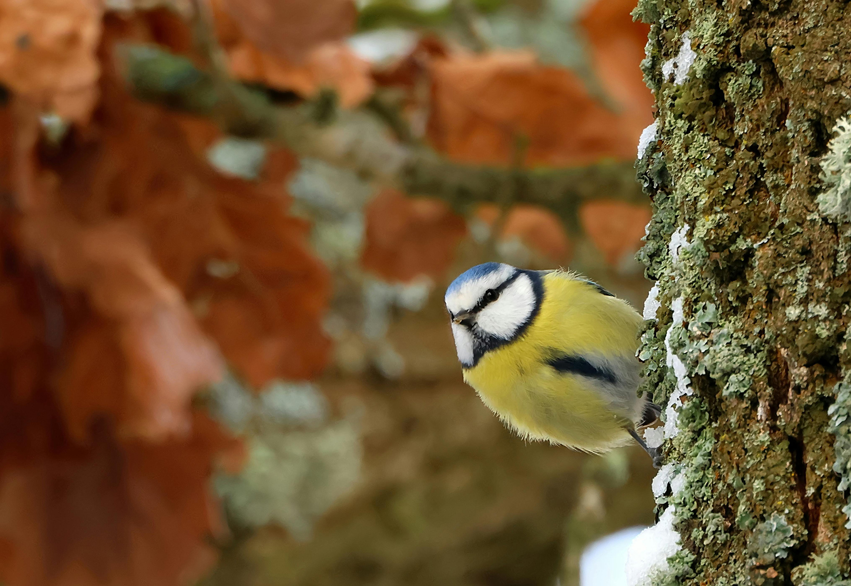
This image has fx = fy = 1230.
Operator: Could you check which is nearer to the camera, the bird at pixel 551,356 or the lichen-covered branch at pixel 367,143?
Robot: the bird
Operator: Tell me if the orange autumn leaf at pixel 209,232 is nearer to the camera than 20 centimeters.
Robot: no
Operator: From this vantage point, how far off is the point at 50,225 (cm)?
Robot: approx. 42.2 centimeters
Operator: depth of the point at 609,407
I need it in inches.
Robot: approx. 16.7 inches
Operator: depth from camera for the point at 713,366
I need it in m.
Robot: approx. 0.297 meters
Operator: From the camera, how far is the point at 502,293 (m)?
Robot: approx. 0.460 meters
